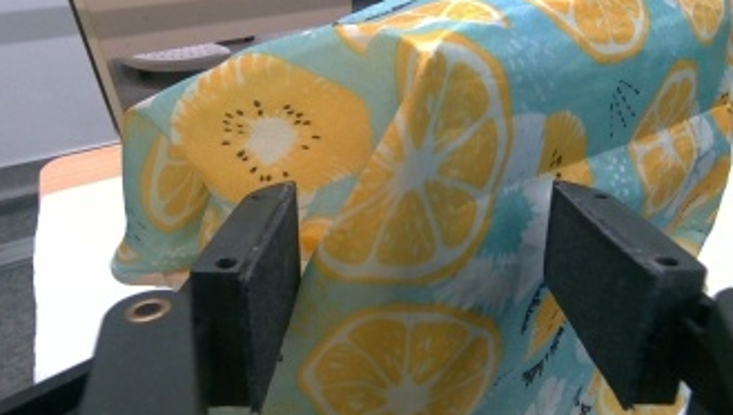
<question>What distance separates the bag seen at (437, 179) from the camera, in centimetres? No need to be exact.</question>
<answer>9 cm</answer>
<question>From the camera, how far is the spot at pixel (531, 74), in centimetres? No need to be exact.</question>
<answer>10 cm</answer>
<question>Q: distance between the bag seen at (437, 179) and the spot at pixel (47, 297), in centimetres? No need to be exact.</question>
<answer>37 cm</answer>
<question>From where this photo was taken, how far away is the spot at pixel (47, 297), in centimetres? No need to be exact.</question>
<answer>36 cm</answer>
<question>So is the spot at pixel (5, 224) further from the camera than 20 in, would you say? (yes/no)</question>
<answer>Yes</answer>
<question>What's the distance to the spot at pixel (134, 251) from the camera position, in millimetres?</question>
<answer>168 mm</answer>
